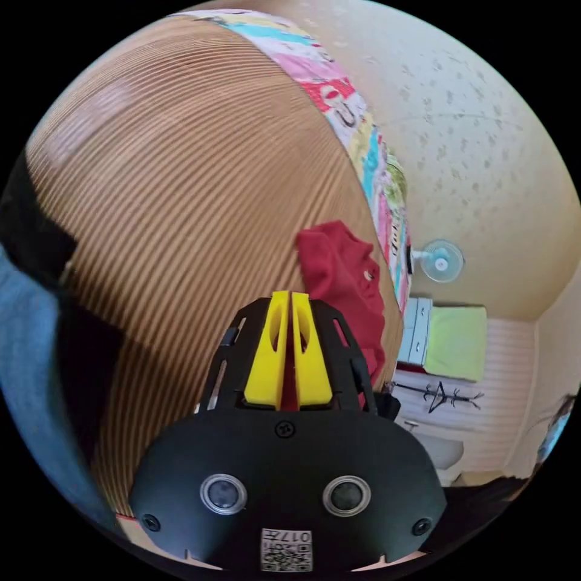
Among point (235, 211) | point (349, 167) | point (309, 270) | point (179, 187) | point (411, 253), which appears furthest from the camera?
point (411, 253)

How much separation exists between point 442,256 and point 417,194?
0.498 metres

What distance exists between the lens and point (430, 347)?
70.39 inches

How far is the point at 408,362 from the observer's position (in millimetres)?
1746

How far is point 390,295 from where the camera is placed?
71.8 cm

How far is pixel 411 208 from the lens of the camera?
1.038 meters

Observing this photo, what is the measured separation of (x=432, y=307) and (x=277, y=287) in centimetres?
272.1

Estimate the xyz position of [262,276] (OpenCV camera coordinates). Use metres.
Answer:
(-0.034, -0.022, 0.187)

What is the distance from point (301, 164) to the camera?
0.214m

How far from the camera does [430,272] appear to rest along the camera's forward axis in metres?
1.125

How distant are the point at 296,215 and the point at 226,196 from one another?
0.105 meters

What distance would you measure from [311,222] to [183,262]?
0.626ft

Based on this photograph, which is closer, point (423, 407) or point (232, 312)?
point (232, 312)

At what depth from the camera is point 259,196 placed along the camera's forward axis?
0.171m

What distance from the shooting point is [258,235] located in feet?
0.579

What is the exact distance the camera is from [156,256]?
0.350ft

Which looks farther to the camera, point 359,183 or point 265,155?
point 359,183

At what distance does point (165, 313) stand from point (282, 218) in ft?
0.547

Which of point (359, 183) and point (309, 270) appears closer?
point (309, 270)

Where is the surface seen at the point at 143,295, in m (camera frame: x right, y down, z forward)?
(-0.114, -0.001, 0.101)

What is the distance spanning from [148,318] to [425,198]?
5.025 feet

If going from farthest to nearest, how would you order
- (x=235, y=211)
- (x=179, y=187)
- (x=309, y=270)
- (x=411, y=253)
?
(x=411, y=253) → (x=309, y=270) → (x=235, y=211) → (x=179, y=187)

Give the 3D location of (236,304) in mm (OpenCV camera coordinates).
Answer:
(-56, 8, 164)
